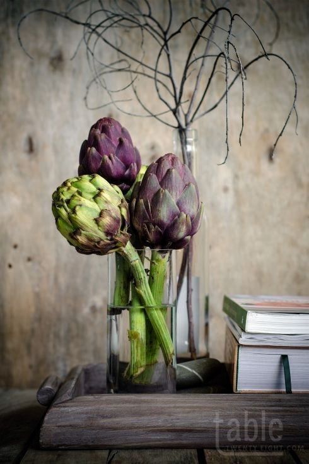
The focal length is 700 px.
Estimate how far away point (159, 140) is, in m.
1.33
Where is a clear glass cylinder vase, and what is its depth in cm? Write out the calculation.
Position in the image: (194, 271)
Edges: (190, 129), (194, 358)
Size in pixels = √((194 - 190)² + (358 - 129)²) = 229 px
Real size ≈ 34.5 cm
Distance = focal length · real size / size in pixels = 700 · 34.5 / 229 = 105.5 cm
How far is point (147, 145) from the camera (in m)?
1.33
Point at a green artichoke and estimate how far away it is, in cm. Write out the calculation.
Position in the image: (91, 214)
Edges: (64, 182), (119, 248)
Size in pixels = √((119 - 64)² + (248 - 182)²) = 86 px
Real size ≈ 10.5 cm
Distance = focal length · real size / size in pixels = 700 · 10.5 / 86 = 85.5 cm
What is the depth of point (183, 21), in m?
1.31
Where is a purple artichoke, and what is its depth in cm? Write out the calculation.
Position in the image: (167, 205)
Edges: (163, 248), (171, 153)
Size in pixels = √((171 - 163)² + (248 - 153)²) = 95 px
Real size ≈ 12.0 cm
Distance = focal length · real size / size in pixels = 700 · 12.0 / 95 = 88.4 cm
